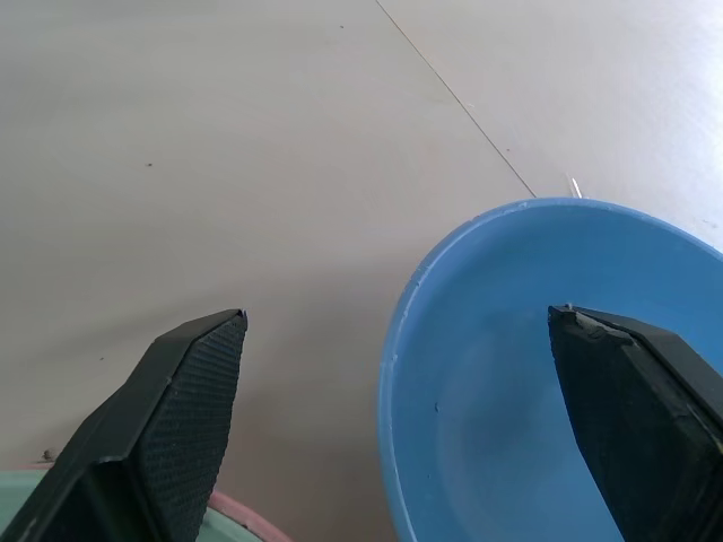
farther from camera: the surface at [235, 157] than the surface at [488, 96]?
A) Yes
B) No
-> B
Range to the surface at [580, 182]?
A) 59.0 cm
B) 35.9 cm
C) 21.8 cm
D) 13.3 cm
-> C
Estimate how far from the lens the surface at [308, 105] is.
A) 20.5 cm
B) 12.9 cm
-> A
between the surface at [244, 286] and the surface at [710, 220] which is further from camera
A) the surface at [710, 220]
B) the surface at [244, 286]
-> A
